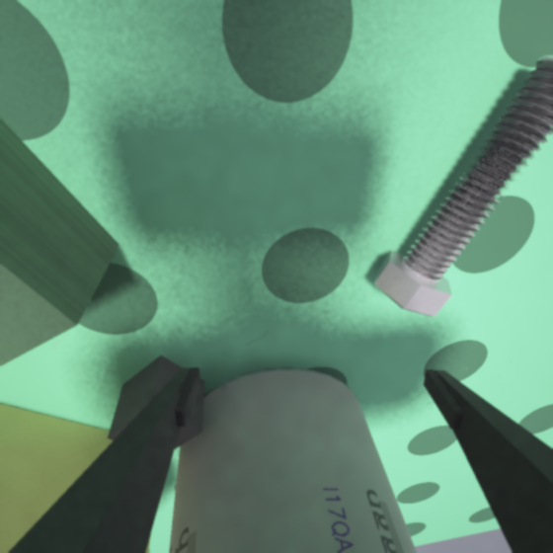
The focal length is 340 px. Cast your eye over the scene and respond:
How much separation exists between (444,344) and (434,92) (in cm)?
9.1

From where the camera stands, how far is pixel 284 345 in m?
0.120

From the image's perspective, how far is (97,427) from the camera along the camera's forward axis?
0.132 metres

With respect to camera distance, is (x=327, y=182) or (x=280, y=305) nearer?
(x=327, y=182)

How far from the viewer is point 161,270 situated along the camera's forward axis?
0.097 meters

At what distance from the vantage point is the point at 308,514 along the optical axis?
0.083 metres

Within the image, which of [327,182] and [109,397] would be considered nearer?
[327,182]

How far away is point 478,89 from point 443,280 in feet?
0.162

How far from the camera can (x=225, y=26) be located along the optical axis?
6.8 centimetres

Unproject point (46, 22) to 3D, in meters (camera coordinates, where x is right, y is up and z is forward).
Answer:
(-0.043, 0.048, 0.064)

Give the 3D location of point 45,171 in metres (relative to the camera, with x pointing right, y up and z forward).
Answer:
(-0.052, 0.024, 0.077)

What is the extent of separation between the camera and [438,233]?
3.51 inches

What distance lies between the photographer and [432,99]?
81 mm

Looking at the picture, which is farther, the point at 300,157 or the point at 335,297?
the point at 335,297

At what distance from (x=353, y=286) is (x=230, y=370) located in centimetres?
5.4

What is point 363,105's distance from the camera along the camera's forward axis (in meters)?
0.080

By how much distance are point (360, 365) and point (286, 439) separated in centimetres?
4.7
